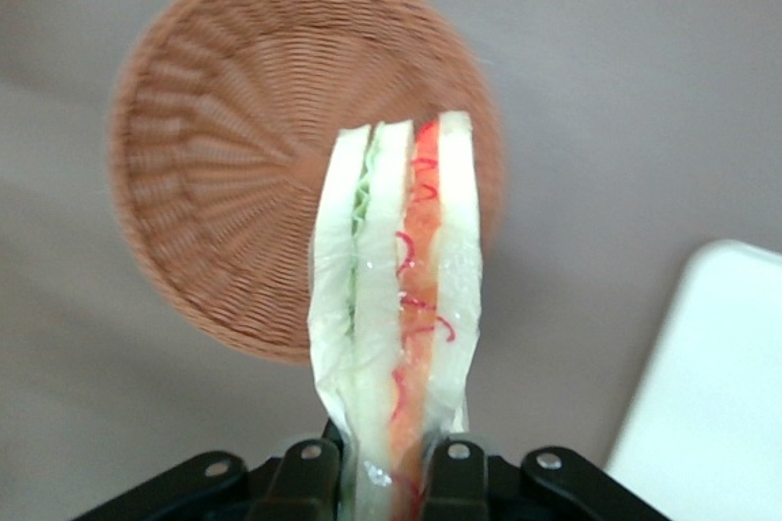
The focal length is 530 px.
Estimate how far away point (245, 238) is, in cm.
43.7
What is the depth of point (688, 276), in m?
0.426
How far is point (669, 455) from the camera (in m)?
0.452
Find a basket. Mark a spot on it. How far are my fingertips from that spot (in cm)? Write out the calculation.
Where the fingertips would meet: pixel (392, 408), depth ≈ 16.3 cm
Basket: pixel (287, 49), depth ≈ 40.9 cm
Forward = object depth - fingertip depth = 40.9 - 16.3 = 24.6 cm
Right of the fingertips ≈ -10.0 cm
Down from the fingertips ≈ -20.0 cm
Total distance = √(forward² + right² + down²) = √(24.6² + (-10.0)² + (-20.0)²) = 33.2 cm
